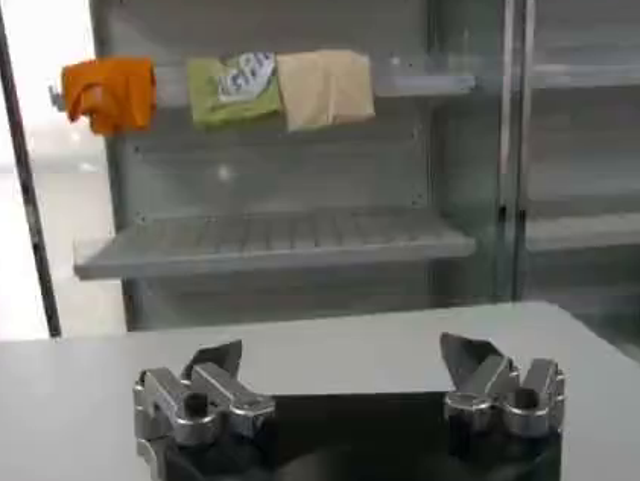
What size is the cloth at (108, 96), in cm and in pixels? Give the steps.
True size ~ 18.4 cm
Edges: (64, 96), (155, 96)
Size in the image = 155 - 64 = 91 px
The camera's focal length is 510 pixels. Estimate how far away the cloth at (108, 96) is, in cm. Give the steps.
Depth = focal length * true size / size in the image = 510 * 18.4 / 91 = 103.1 cm
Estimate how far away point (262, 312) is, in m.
1.509
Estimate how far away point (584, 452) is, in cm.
35.2
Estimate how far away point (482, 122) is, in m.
1.103
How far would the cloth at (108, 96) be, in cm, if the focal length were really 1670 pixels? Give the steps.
Depth = focal length * true size / size in the image = 1670 * 18.4 / 91 = 337.7 cm
